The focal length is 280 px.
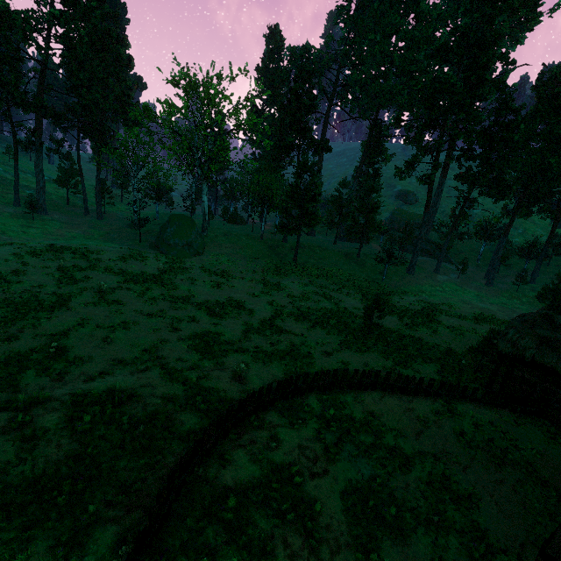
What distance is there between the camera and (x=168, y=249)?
36.7 meters

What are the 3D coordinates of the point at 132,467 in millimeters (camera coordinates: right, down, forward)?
(-4221, 5348, 8016)

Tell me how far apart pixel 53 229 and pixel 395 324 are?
45108 millimetres

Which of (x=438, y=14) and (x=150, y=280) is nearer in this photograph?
(x=150, y=280)

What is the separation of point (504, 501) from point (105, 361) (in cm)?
1872

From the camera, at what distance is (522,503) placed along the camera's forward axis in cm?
1156

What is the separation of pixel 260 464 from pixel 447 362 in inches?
629

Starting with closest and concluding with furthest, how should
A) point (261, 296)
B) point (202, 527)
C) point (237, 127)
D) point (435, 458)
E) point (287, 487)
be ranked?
point (202, 527) < point (287, 487) < point (435, 458) < point (261, 296) < point (237, 127)

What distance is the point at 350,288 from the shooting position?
113 ft

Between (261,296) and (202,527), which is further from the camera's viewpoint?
(261,296)

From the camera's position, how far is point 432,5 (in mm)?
45531

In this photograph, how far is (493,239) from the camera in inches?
2093

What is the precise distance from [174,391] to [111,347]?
622cm

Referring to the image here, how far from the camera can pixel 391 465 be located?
12414mm

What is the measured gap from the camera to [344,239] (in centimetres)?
5828

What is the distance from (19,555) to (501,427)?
18.9 metres

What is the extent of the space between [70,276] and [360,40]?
5794 centimetres

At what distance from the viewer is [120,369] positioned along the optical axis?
13.2 m

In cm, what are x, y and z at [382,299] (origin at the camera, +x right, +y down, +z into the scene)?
(1162, 214, 3192)

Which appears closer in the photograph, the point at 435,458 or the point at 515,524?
the point at 515,524

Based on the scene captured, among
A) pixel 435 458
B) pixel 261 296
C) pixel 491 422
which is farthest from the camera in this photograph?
pixel 261 296

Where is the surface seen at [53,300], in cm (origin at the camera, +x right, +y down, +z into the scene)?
(-1534, 133, 1892)

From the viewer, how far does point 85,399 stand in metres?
9.66
